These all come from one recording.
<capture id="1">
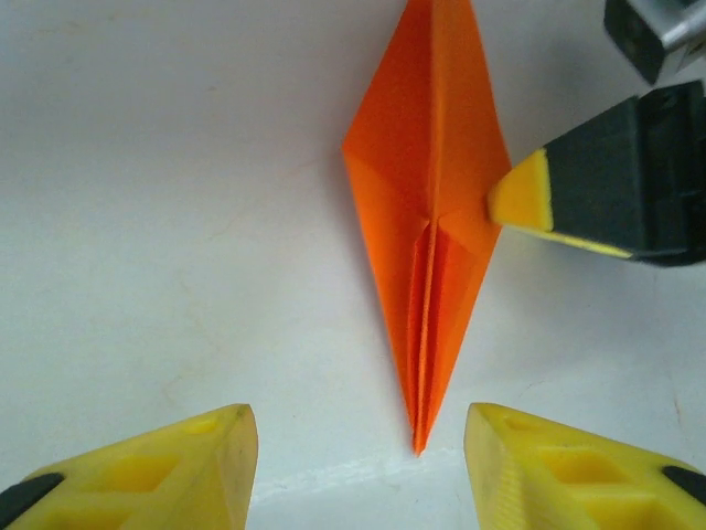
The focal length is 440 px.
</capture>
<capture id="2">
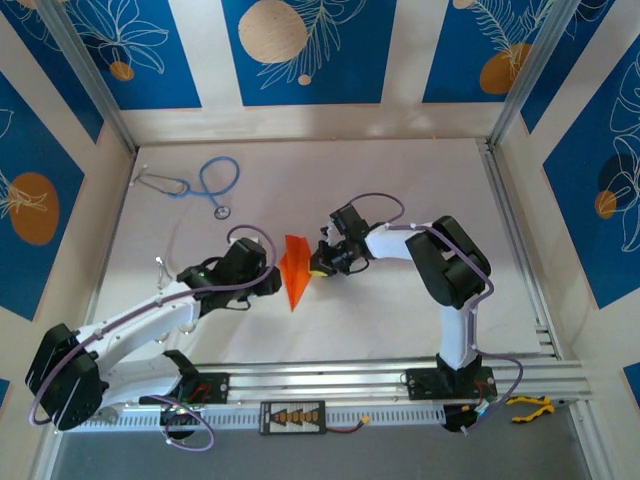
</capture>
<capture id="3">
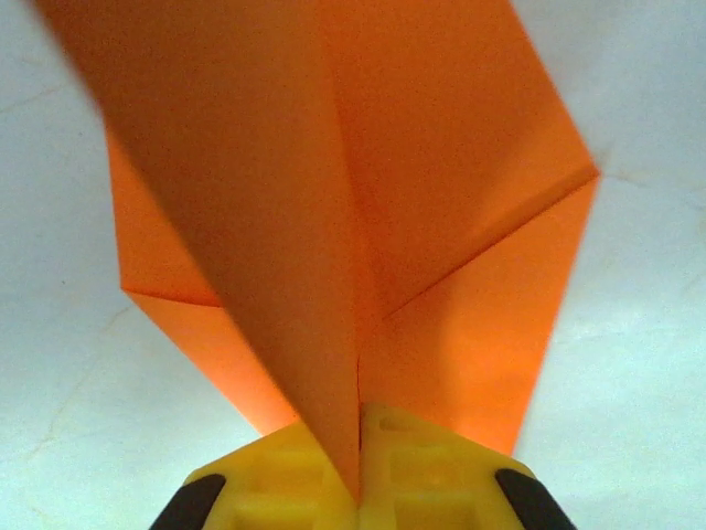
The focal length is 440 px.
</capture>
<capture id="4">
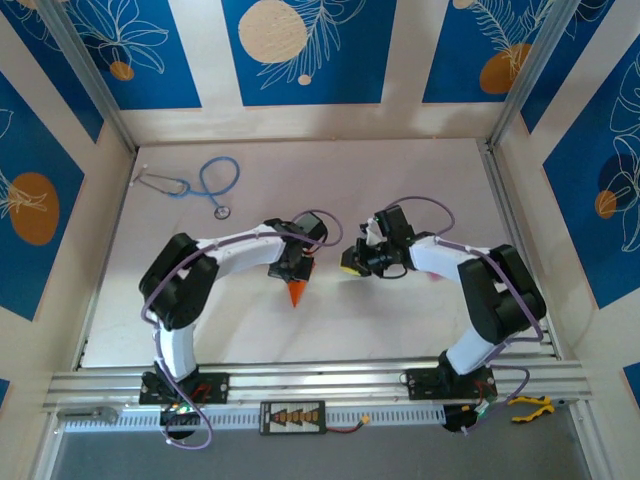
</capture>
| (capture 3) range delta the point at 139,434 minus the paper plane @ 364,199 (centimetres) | 2.1 |
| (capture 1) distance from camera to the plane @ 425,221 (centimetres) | 19.2 |
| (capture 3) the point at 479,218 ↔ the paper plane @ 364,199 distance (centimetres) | 2.4 |
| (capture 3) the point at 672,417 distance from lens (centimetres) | 10.1 |
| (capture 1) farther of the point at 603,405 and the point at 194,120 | point at 603,405 |
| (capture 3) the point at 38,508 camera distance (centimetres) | 12.0 |
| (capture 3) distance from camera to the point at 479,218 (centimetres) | 8.9 |
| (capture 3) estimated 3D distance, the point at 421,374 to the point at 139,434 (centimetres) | 7.4 |
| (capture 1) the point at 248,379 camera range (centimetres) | 17.3 |
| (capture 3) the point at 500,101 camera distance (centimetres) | 8.2 |
